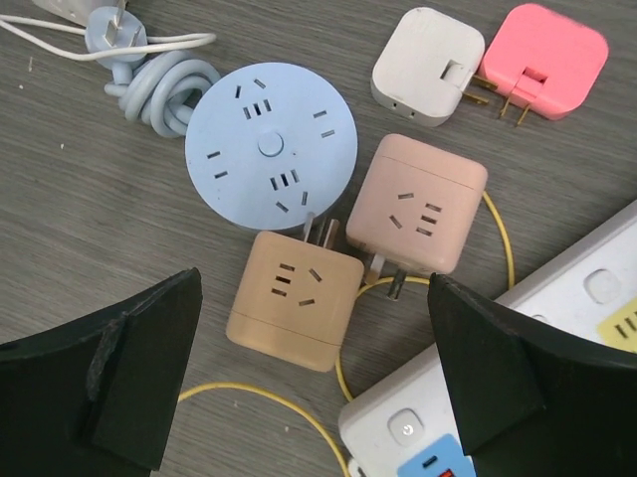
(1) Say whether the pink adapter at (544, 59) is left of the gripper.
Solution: nope
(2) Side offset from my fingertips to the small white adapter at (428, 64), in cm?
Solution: right: 6.9 cm
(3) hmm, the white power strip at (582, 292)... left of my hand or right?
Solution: right
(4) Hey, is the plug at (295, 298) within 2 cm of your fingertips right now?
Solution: nope
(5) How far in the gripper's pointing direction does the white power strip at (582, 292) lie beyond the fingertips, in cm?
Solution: 2.5 cm
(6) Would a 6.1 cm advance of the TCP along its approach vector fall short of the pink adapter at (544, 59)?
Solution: yep
